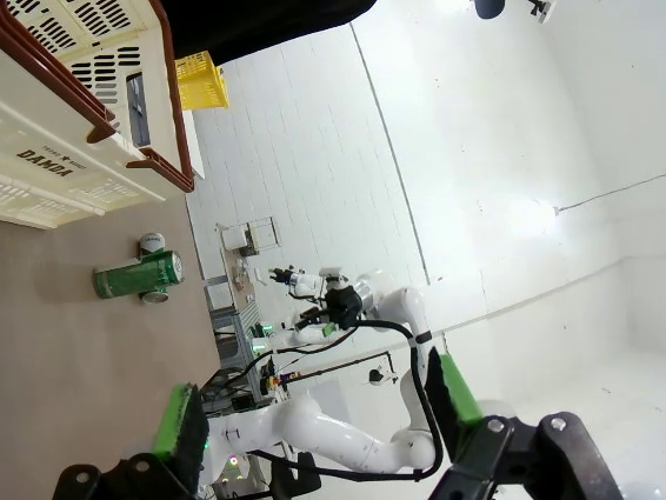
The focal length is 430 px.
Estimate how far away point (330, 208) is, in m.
4.275
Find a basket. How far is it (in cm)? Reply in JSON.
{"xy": [31, 112], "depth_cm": 20.1}
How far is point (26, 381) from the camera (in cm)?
35.5
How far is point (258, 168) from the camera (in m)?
4.375
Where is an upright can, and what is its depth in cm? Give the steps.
Pixel: (137, 277)
Endpoints: (134, 262), (142, 292)
Apparent span = √((142 - 134)² + (292 - 262)²) = 31 px
Physical span ≈ 4.5 cm
Distance from the camera = focal length × physical span / apparent span = 430 × 4.5 / 31 = 62.4 cm
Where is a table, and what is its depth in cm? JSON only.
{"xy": [19, 382], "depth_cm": 34.3}
